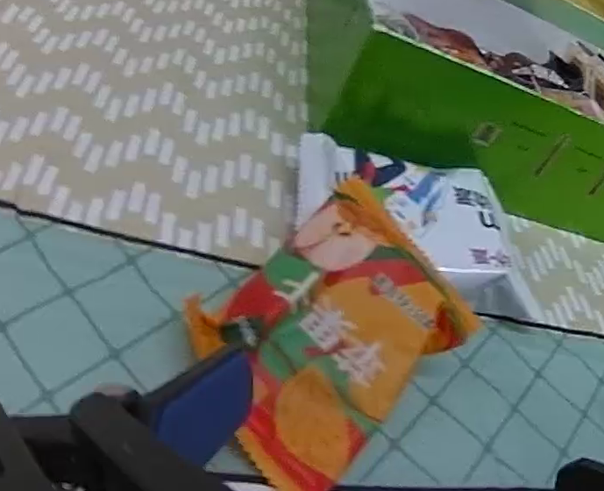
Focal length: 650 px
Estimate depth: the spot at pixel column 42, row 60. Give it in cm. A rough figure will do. 27 centimeters
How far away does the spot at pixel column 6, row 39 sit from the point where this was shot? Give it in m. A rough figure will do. 0.27 meters
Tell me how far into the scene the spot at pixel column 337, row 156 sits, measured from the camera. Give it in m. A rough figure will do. 0.26 meters
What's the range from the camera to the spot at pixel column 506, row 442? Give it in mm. 221 millimeters
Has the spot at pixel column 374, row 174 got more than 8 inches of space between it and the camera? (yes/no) yes
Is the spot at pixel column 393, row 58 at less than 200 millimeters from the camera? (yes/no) no
